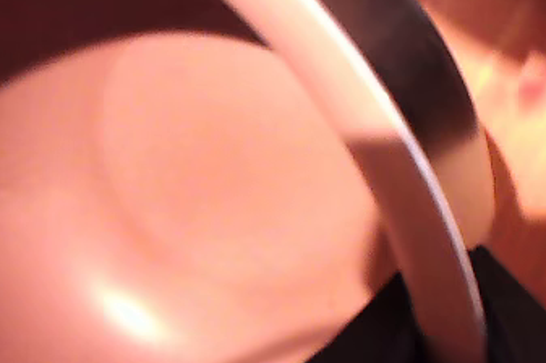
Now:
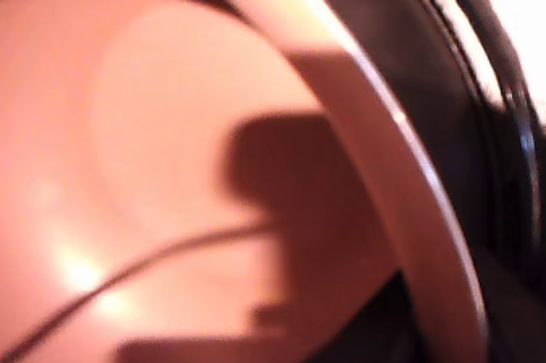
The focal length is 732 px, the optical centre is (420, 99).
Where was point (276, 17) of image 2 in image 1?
moved
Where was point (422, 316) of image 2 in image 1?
on the gripper
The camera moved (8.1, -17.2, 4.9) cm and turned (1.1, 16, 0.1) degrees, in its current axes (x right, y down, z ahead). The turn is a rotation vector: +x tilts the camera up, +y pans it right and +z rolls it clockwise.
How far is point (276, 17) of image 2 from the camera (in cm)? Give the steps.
Same point in image 1: it moved, so can't triangulate
Depth by eye ≈ 8.6 cm
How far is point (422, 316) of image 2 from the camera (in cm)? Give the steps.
Same point in image 1: it moves with the camera, so can't triangulate
Depth by eye ≈ 9.7 cm
